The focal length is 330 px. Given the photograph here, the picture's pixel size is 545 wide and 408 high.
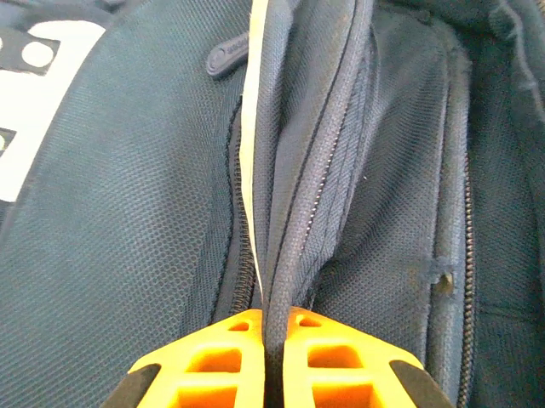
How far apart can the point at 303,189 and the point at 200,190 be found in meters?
0.066

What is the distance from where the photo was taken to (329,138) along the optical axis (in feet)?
0.261

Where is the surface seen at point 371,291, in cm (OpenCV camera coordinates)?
(3.2, 2.8, 10.5)

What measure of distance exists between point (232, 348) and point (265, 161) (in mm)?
48

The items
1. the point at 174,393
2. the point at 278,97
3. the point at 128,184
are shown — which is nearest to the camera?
the point at 174,393

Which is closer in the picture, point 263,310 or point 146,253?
point 263,310

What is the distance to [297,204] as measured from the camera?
0.252 feet

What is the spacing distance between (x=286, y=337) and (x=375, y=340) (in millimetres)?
19

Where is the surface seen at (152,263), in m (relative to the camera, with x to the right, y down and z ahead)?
(-0.044, 0.022, 0.125)

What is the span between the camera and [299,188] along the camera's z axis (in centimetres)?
7.8

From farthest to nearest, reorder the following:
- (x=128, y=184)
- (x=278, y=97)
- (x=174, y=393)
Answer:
(x=128, y=184), (x=278, y=97), (x=174, y=393)

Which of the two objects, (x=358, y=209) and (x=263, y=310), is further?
(x=358, y=209)

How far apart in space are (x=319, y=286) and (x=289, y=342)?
0.044 meters

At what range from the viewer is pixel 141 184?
0.134m

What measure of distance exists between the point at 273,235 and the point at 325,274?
1.66 inches

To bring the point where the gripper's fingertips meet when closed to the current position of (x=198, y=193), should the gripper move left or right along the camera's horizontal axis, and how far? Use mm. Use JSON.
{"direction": "left", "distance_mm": 30}

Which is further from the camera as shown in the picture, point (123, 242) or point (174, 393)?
point (123, 242)

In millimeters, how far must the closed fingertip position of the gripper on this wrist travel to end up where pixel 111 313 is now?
67

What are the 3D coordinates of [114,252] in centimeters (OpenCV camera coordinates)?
(-6.0, 1.8, 12.8)

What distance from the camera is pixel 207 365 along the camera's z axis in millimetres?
73

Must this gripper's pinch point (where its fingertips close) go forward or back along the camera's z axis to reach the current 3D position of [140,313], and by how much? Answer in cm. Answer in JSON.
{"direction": "forward", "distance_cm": 2.8}

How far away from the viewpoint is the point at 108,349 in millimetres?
120

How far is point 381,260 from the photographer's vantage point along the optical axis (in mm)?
108

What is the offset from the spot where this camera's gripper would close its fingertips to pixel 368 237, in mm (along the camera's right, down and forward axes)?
(32, -23, 21)

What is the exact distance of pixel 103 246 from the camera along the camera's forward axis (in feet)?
0.426

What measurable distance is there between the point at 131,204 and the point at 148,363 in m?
0.080

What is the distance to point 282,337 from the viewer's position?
7.1 cm
